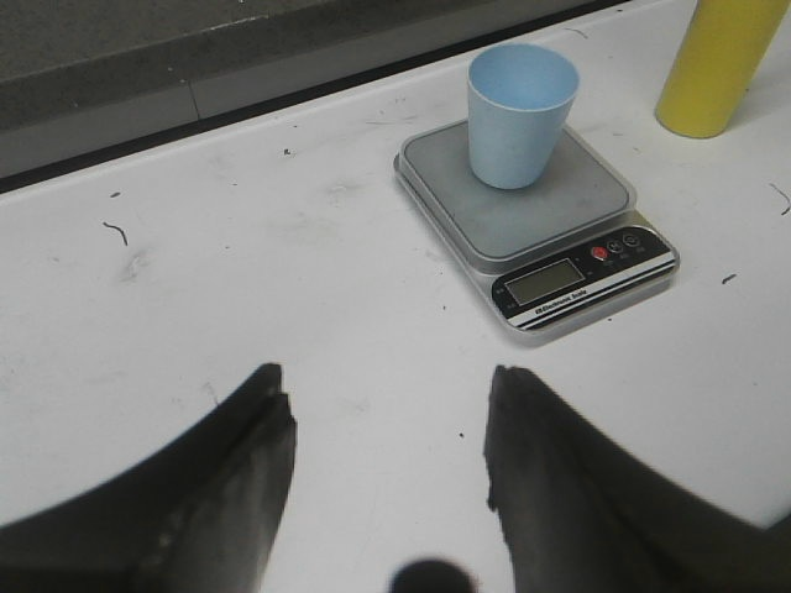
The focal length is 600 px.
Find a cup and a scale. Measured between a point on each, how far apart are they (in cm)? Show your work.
Cup: pixel (523, 85), depth ≈ 44.5 cm
Scale: pixel (559, 252), depth ≈ 43.9 cm
Gap in the image plane ≈ 12.5 cm
Depth gap = 44.5 - 43.9 = 0.6 cm
Straight-line distance = √(gap in the image plane² + depth gap²) = √(12.5² + 0.6²) = 12.5 cm
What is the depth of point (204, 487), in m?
0.076
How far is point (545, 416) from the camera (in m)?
0.096
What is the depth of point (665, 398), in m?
0.393
